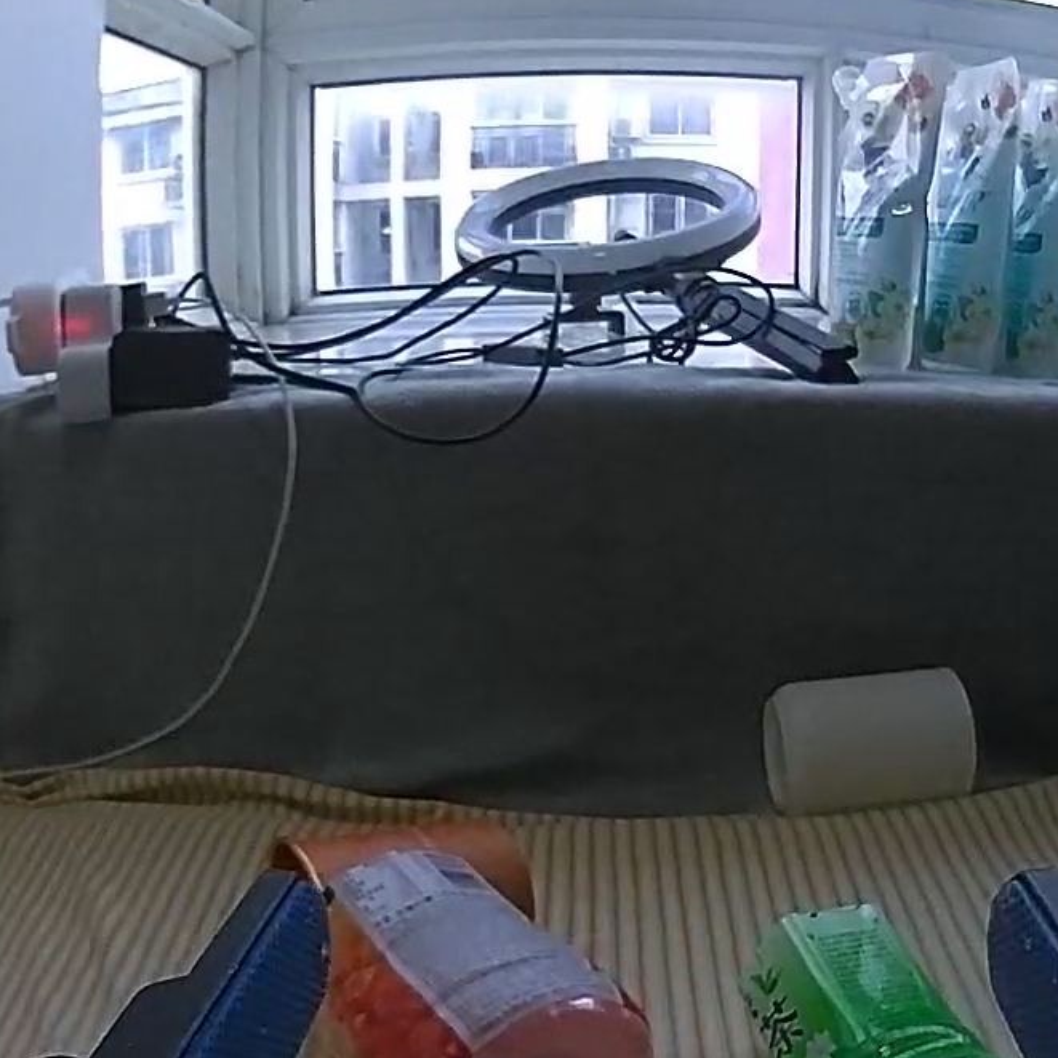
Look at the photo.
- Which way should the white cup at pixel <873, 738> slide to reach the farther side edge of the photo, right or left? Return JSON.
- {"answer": "left"}
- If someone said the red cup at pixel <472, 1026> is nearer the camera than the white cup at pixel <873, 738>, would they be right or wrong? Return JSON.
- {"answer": "right"}
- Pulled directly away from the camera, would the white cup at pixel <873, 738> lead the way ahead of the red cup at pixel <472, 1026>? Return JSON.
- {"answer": "yes"}
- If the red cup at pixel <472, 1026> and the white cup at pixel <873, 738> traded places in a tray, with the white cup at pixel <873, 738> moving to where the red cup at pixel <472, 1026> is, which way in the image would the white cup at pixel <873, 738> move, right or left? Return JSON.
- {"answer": "left"}
